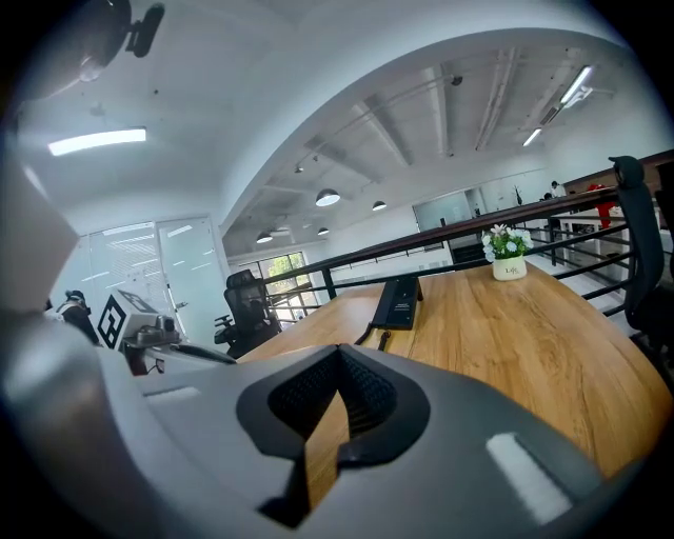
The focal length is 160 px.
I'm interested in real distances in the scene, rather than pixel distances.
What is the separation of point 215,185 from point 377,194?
16.832 ft

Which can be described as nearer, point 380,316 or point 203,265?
point 380,316

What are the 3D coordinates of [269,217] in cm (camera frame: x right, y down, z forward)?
(-249.3, -179.3, 525.5)

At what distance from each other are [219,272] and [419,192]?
243.60 inches

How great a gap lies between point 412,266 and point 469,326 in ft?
18.389

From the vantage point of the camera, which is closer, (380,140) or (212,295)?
(212,295)

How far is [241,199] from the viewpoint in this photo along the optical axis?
188.7 centimetres

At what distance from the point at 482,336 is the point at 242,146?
282.8cm

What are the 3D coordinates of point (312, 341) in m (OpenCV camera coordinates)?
(-0.090, 0.245, 0.499)

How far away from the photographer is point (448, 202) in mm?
4940

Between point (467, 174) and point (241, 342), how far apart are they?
6.891 metres

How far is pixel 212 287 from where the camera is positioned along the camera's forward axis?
7.177ft

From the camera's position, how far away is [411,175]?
4.785m

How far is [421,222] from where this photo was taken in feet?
18.440

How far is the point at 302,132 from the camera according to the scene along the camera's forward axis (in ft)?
3.693

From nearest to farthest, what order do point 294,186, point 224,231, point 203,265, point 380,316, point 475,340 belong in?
point 475,340 → point 380,316 → point 203,265 → point 224,231 → point 294,186

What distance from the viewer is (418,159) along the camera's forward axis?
14.138 feet

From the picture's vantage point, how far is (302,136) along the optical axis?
117.5 centimetres

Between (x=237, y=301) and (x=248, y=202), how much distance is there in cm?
138.9

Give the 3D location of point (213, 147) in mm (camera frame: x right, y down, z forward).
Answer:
(-1902, -1812, 1687)

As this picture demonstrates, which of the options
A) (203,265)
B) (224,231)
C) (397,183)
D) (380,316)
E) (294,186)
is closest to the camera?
(380,316)

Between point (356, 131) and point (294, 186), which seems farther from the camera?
point (294, 186)

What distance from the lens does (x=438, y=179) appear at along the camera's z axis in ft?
14.665
